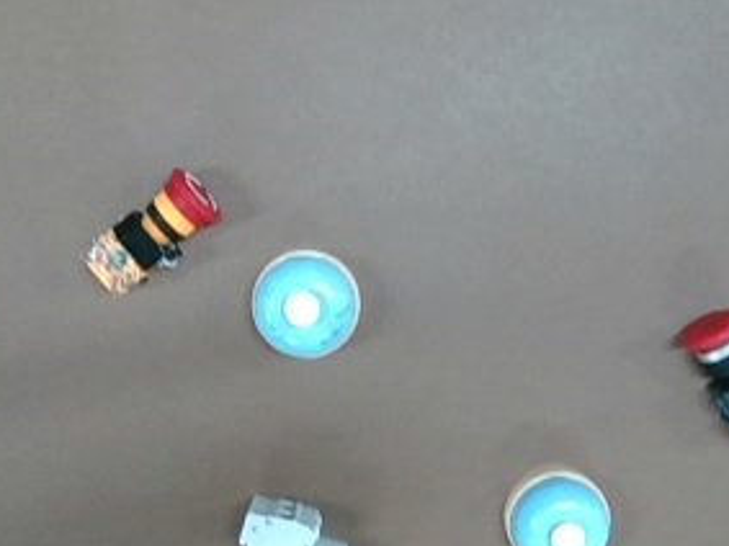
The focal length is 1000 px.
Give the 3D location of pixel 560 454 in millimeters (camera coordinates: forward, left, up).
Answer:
(610, -121, -113)

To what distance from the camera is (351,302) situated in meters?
0.586

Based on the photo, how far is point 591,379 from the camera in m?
0.606

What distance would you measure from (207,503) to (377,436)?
4.48 inches

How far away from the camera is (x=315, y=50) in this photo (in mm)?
591

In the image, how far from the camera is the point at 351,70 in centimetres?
59.2

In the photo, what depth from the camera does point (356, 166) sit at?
59.7 cm

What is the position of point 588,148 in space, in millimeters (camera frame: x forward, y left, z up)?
(594, -133, 74)

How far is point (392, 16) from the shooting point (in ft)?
1.932

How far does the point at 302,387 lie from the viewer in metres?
0.608

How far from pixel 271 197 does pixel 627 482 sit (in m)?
0.281

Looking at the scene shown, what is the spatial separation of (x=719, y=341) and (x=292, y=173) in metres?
0.268

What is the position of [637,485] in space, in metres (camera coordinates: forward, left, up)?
(0.611, -0.170, -0.133)

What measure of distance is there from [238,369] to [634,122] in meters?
0.280

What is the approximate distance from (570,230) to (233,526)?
0.276 meters

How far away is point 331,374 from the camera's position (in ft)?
1.994

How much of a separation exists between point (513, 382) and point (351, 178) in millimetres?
158

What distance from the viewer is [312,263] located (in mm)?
585
